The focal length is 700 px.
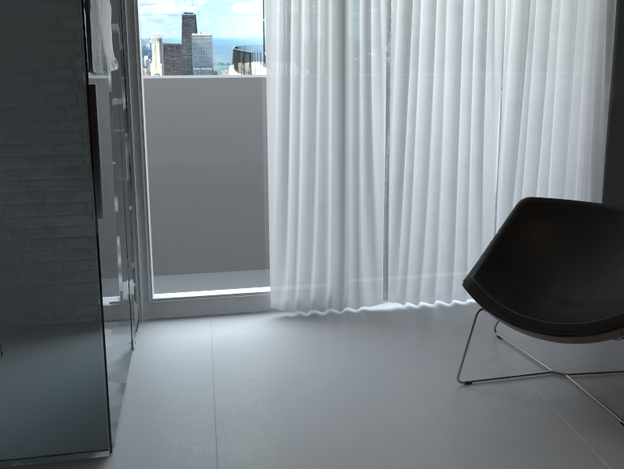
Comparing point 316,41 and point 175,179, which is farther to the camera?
point 175,179

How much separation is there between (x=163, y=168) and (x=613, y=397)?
229 centimetres

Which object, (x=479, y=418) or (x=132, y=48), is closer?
(x=479, y=418)

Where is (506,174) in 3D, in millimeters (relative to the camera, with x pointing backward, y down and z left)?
(-3689, -323, -1039)

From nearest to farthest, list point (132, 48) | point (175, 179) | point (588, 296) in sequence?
point (588, 296) < point (132, 48) < point (175, 179)

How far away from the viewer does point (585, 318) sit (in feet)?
9.41

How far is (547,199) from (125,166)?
1.95 metres

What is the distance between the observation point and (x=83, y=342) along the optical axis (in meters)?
2.38

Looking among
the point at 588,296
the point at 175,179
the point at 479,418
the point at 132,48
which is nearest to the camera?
the point at 479,418

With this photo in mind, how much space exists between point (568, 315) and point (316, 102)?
153 cm

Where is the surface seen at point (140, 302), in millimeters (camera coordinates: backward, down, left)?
(-3596, 342, 870)

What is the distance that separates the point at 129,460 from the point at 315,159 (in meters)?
1.67

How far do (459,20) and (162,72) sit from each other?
149cm

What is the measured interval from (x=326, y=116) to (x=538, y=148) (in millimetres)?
1150

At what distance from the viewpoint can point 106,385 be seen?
7.99ft

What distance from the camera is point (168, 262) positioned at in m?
3.65

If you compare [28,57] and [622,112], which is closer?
[28,57]

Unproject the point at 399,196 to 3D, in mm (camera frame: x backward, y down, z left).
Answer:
(-3581, -194, -452)

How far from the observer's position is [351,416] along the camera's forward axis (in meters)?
2.72

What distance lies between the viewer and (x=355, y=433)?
2614 mm

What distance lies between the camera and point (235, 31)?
3.38 m

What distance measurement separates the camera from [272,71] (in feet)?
10.9

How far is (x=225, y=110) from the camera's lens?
348cm
